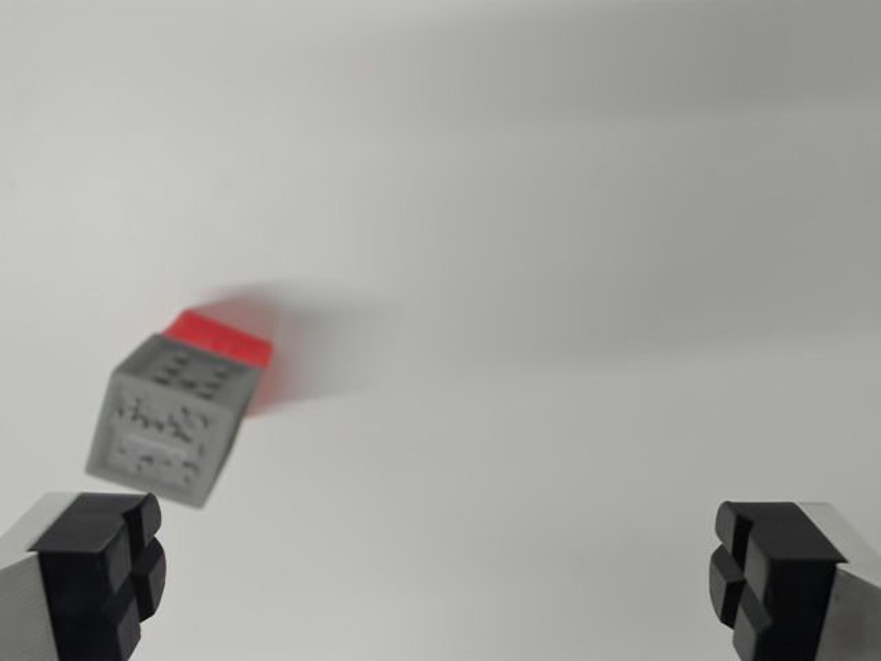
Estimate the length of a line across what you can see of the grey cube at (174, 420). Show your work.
Real span ≈ 5.8 cm
Opposite edges: (104, 397), (232, 440)
Span in the image = √((232 - 104)² + (440 - 397)²) = 135 px
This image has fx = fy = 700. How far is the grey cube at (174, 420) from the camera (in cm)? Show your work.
Distance from the camera = focal length · real span / span in the image = 700 · 5.8 / 135 = 30.1 cm
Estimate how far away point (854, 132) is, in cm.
38.9
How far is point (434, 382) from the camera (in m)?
0.427
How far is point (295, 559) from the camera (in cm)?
46.5
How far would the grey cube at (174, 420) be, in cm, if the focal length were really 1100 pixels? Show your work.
Distance from the camera = focal length · real span / span in the image = 1100 · 5.8 / 135 = 47.3 cm
